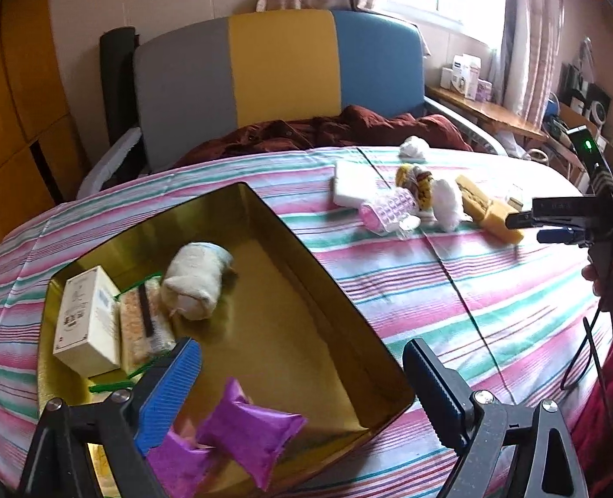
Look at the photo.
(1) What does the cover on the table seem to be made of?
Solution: It seems to be made of fabric.
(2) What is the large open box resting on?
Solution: A table with a striped cloth
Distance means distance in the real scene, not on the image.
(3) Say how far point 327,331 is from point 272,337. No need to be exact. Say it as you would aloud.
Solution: Forty-eight millimetres
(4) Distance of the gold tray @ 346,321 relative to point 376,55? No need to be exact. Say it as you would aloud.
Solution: One thousand twenty-two millimetres
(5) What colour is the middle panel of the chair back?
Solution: The middle panel is mustard yellow.
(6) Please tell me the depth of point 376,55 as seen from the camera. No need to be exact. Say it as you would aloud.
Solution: Seven hundred ninety-one millimetres
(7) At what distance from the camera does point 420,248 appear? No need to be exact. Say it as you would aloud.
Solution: Two hundred eighty-nine millimetres
